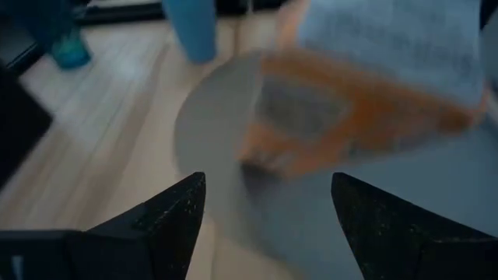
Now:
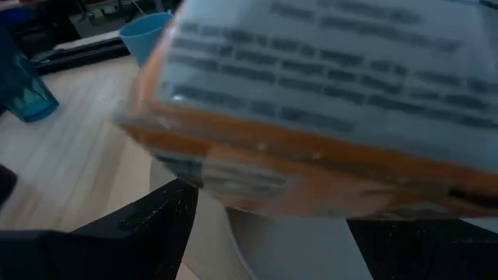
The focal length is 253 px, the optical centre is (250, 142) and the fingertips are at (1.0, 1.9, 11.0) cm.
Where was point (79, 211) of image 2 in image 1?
[107, 156]
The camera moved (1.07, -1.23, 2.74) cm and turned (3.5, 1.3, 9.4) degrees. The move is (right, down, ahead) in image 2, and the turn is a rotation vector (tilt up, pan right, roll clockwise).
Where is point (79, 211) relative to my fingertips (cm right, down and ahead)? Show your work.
In image 1: (107, 156)
Lens distortion: small
Without the rotation = (107, 156) rotated by (-3.5, -1.3, -9.4) degrees = (104, 196)
Disparity in x = 104 - 79 = 25 px
Pixels from centre = 104 - 250 = -146 px
Depth = (focal length × move right - pixels from centre × move ahead) / disparity = (253 × 1.07 - (-146) × 2.74) / 25 = (270.71 - (-400.04)) / 25 = 670.75 / 25 = 26.8 cm
Right of the camera ≈ -18.4 cm
Down from the camera ≈ 7.4 cm
From the fingertips = (right, down, depth) - fingertips = (-18.4, 7.4, 26.8) - (1.0, 1.9, 11.0) = (-19.4, 5.5, 15.8) cm
Would closing now pinch that exact spot? no
